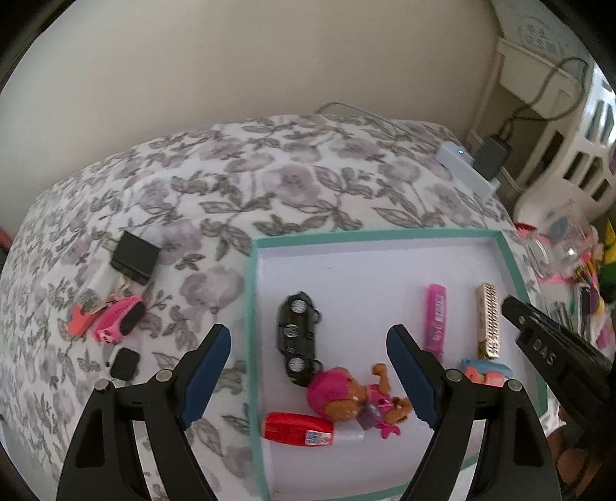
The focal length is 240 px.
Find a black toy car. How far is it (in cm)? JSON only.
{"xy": [295, 339], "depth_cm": 16.7}
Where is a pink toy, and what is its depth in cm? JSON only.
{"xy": [118, 320], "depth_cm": 16.5}
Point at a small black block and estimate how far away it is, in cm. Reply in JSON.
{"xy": [124, 363], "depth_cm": 16.4}
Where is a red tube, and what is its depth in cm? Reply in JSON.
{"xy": [297, 429], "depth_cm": 14.2}
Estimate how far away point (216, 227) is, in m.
0.247
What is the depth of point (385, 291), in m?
0.217
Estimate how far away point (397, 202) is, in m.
0.276
